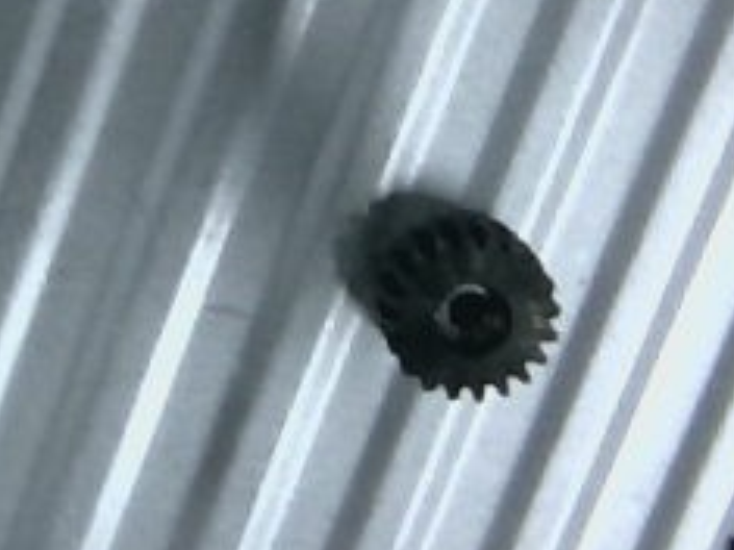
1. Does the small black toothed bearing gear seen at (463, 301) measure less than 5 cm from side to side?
Yes
